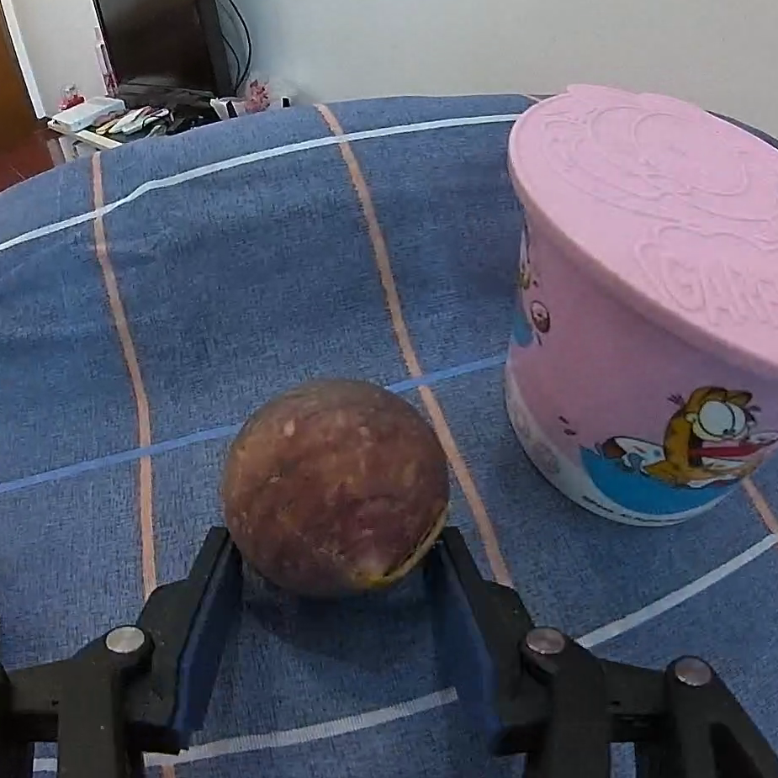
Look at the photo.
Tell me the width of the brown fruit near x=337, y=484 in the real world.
About 4.8 cm.
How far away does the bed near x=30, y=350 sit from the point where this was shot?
The depth is 16.1 cm.
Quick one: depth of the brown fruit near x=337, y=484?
The camera is 9.4 cm from the brown fruit near x=337, y=484.
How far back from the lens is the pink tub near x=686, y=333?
It's about 6.5 cm away.
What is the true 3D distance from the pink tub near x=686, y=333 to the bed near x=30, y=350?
Close to 18.7 cm.
